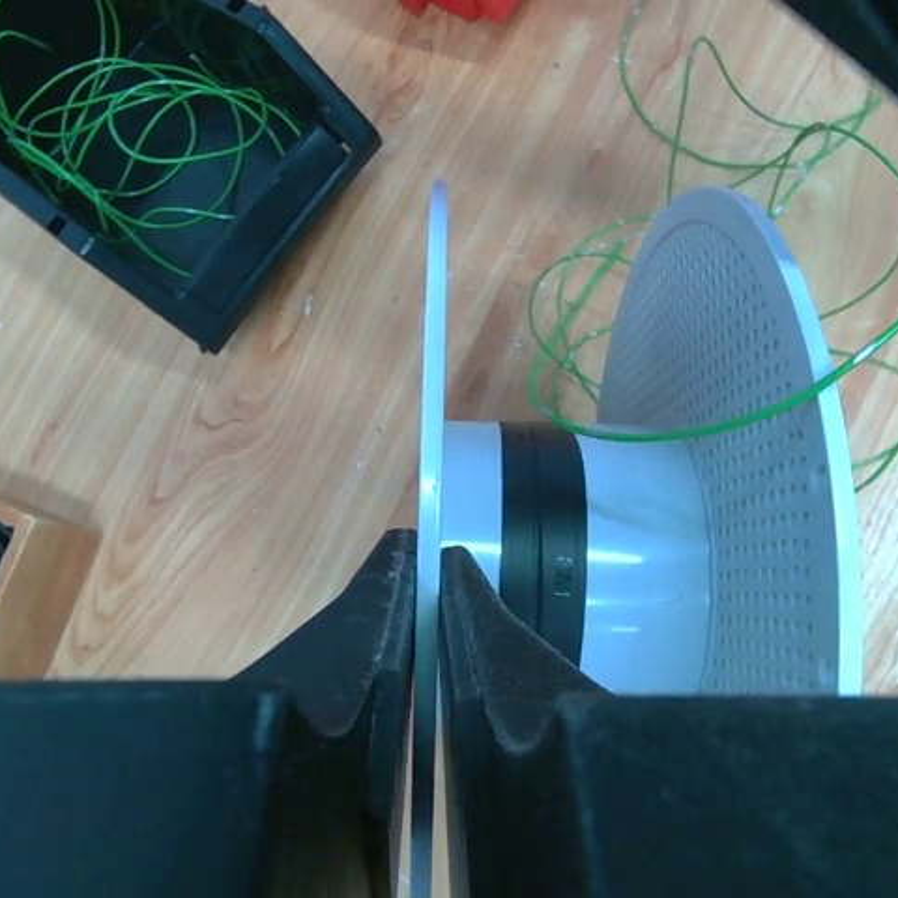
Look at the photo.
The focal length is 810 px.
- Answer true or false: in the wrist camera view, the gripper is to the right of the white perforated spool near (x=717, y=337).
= false
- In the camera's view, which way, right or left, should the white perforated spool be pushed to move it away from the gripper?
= right
